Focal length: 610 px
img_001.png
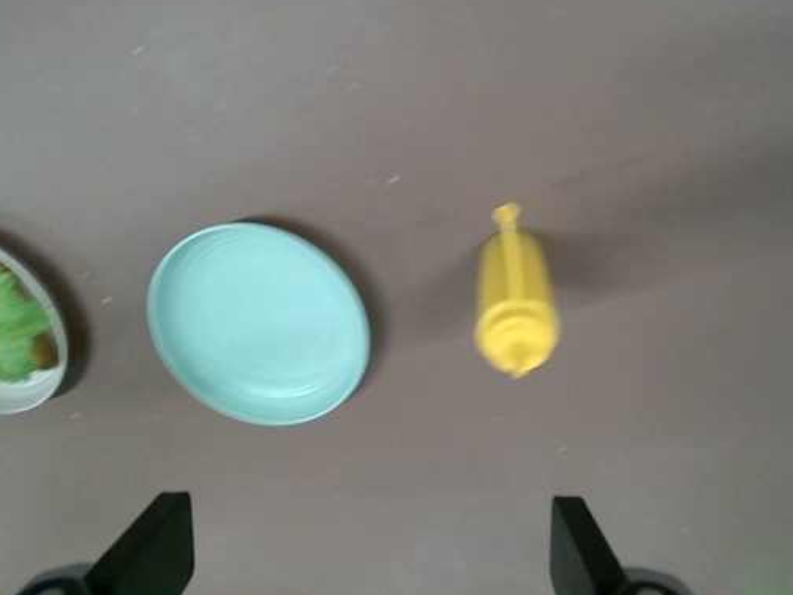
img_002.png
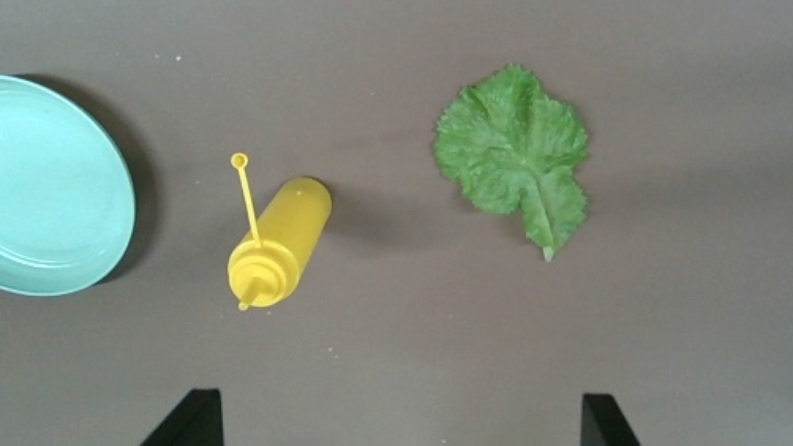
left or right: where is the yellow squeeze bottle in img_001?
Right
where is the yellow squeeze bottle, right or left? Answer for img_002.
Left
